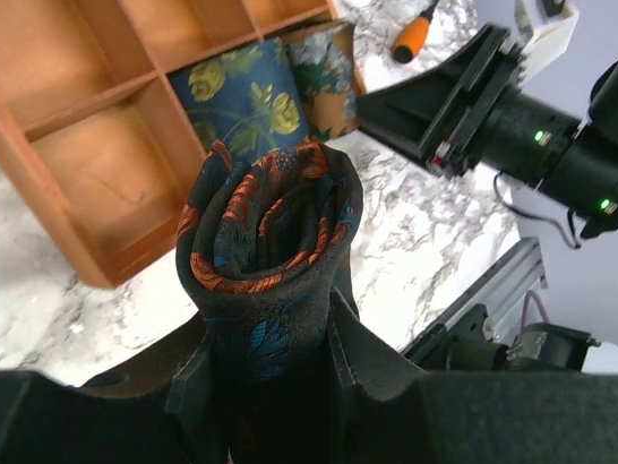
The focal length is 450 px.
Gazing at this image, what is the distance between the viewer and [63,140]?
0.847 feet

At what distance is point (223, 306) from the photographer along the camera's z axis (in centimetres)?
8.7

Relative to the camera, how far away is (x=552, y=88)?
2.037 ft

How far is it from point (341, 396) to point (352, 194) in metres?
0.050

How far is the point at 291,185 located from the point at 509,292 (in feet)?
2.055

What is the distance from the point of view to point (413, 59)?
51.9cm

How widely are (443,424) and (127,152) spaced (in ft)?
0.948

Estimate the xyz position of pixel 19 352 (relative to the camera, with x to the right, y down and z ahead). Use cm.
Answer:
(-15.9, 6.6, 23.7)

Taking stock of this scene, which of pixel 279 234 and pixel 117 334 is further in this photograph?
pixel 117 334

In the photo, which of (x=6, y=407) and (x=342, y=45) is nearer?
(x=6, y=407)

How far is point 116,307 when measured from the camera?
27.4cm

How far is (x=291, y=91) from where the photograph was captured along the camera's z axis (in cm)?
27.0

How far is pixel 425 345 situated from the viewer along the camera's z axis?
1.623ft

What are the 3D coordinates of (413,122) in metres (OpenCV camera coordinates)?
(0.077, -0.081, 0.330)

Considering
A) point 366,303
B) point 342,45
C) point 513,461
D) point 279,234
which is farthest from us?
point 366,303

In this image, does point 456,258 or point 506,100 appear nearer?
point 506,100

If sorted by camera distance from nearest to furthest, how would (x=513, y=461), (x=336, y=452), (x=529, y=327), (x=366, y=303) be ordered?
(x=513, y=461)
(x=336, y=452)
(x=366, y=303)
(x=529, y=327)

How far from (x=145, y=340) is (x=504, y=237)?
55.0cm

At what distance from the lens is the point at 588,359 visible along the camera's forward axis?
0.419m

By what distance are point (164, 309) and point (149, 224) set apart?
0.058 meters

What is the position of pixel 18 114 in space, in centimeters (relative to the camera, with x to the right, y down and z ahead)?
(-16.2, -6.5, 24.3)

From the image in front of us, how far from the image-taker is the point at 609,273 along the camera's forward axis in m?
0.667

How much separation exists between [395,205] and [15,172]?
0.354 meters
